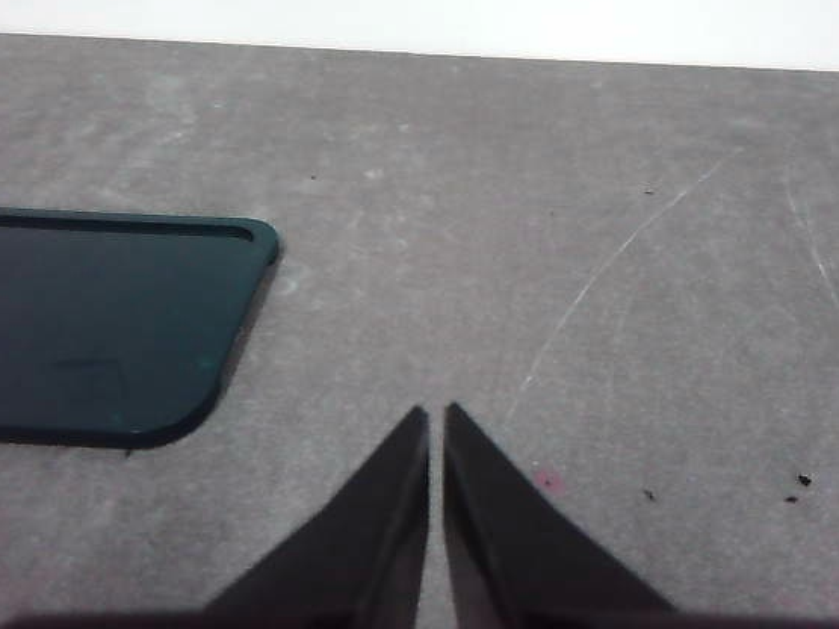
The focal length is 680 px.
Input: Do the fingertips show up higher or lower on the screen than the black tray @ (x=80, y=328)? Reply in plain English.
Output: In the 2D image, the fingertips appear lower than the black tray @ (x=80, y=328).
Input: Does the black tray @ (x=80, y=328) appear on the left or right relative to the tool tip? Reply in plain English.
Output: The side of the gripper that the black tray @ (x=80, y=328) is on is the left.
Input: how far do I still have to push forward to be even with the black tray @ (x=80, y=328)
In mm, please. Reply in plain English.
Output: In the gripper's forward direction, the gap from the tips to the black tray @ (x=80, y=328) measures 177 mm.
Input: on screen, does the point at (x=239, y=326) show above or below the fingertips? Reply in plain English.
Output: In the photo, the point at (x=239, y=326) is above the fingertips.
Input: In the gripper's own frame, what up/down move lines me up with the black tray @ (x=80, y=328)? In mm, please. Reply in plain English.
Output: The TCP, moving up or down in the gripper frame to center on the black tray @ (x=80, y=328), needs to go 69 mm down.
